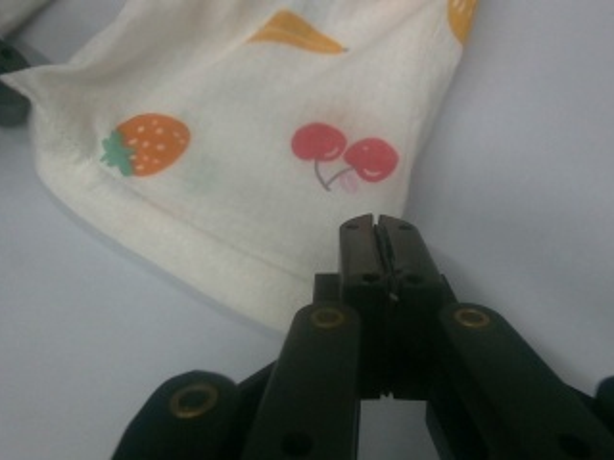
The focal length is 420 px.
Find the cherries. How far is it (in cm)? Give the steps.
Location: (346, 156)
Edge pixels: (292, 147), (388, 174)
Apparent size = √((388 − 292)² + (174 − 147)²) = 100 px
Real size ≈ 2.8 cm
Distance = focal length × real size ÷ apparent size = 420 × 2.8 ÷ 100 = 11.8 cm
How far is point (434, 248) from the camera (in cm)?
11.9
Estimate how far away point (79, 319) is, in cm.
11.9
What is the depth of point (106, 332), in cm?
11.7
